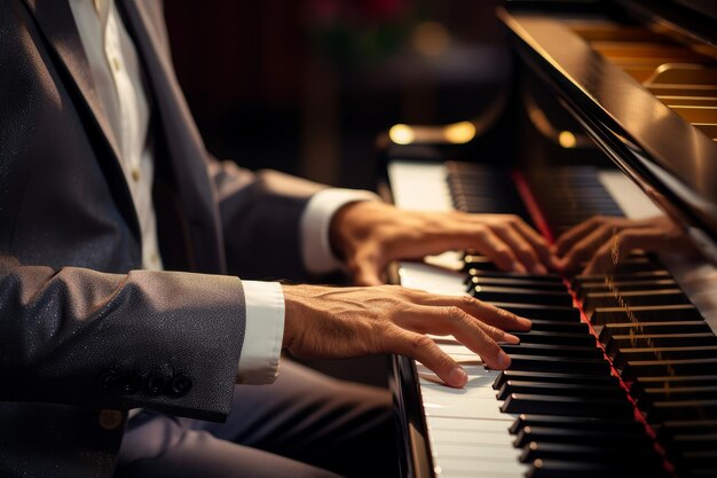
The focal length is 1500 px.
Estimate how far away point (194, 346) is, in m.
1.02
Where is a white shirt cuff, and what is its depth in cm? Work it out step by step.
Position in the image: (261, 332)
Edge pixels: (258, 383), (266, 282)
Size in pixels = √((266 - 258)² + (383 - 282)²) = 101 px
Real size ≈ 7.0 cm
Distance from the camera = focal length × real size / size in pixels = 1500 × 7.0 / 101 = 104.0 cm
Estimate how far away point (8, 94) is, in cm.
106.5
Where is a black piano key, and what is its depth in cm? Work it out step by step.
Position in the image: (584, 438)
Edge pixels: (518, 435), (652, 441)
Size in pixels = √((652 - 518)² + (441 - 435)²) = 134 px
Real size ≈ 8.6 cm
Distance from the camera = focal length × real size / size in pixels = 1500 × 8.6 / 134 = 96.3 cm
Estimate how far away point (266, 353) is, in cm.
104.5
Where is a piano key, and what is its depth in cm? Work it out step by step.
Position in the image: (587, 454)
Edge pixels: (522, 451), (660, 459)
Size in pixels = √((660 - 522)² + (459 - 451)²) = 138 px
Real size ≈ 8.7 cm
Distance from the camera = focal length × real size / size in pixels = 1500 × 8.7 / 138 = 94.6 cm
